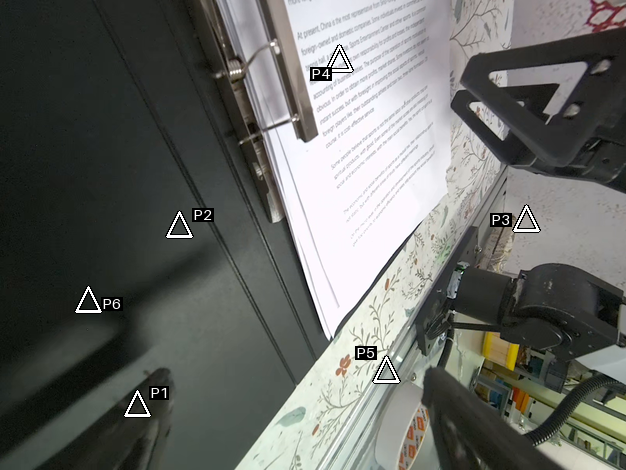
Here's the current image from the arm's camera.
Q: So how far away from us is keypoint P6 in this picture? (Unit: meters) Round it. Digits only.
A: 0.09
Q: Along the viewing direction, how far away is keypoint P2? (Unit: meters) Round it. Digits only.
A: 0.10
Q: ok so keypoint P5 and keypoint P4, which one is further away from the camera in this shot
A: keypoint P5
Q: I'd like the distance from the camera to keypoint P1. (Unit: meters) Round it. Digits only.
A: 0.07
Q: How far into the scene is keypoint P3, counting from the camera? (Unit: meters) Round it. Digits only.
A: 0.58
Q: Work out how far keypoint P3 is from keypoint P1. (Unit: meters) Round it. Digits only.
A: 0.72
